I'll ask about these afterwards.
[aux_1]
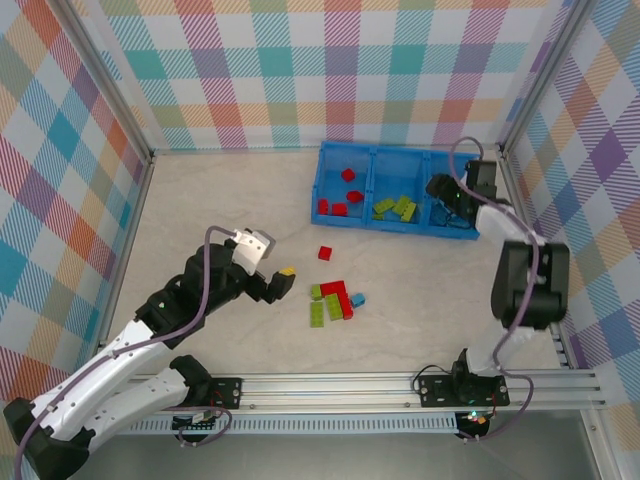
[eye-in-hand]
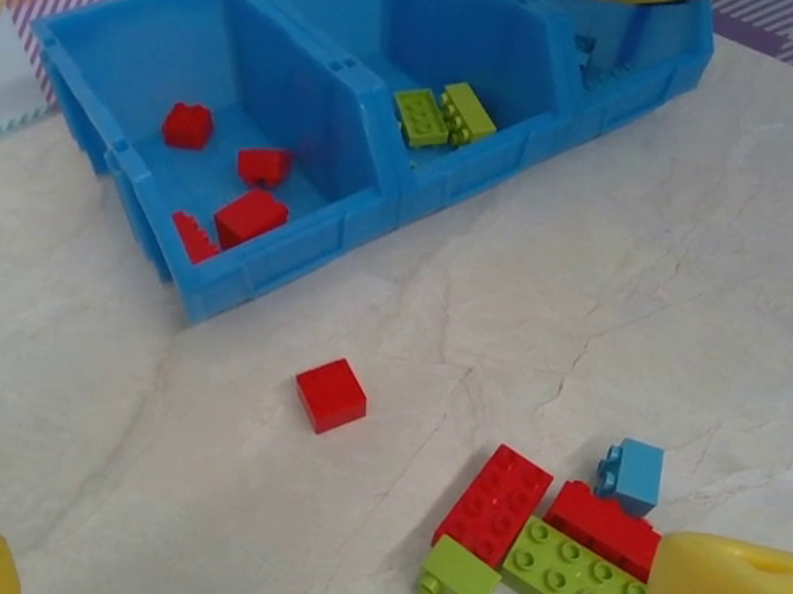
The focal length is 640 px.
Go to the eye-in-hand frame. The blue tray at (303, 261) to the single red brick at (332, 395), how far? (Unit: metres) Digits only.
0.097

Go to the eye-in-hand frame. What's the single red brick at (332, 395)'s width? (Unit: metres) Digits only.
0.034

